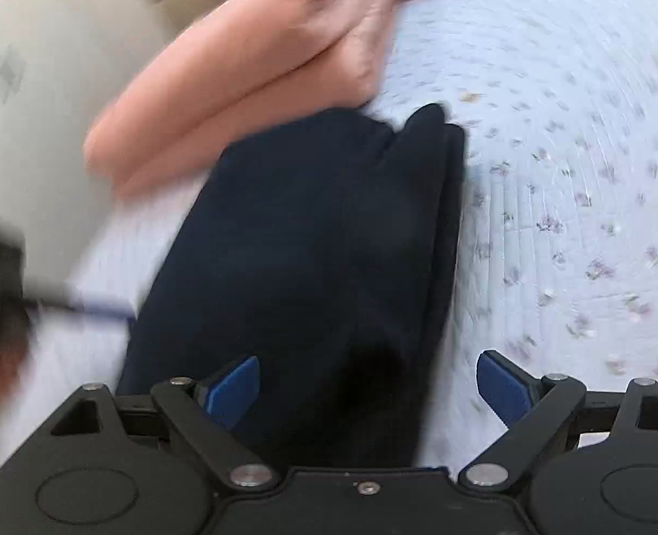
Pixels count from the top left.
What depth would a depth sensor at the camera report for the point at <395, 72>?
18.6 inches.
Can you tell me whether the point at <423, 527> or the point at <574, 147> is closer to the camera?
The point at <423, 527>.
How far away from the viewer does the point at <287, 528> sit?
1.8 inches.
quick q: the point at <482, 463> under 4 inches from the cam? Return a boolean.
True
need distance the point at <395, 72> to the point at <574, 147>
11.3 inches.
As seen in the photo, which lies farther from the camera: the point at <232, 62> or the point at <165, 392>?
The point at <232, 62>.
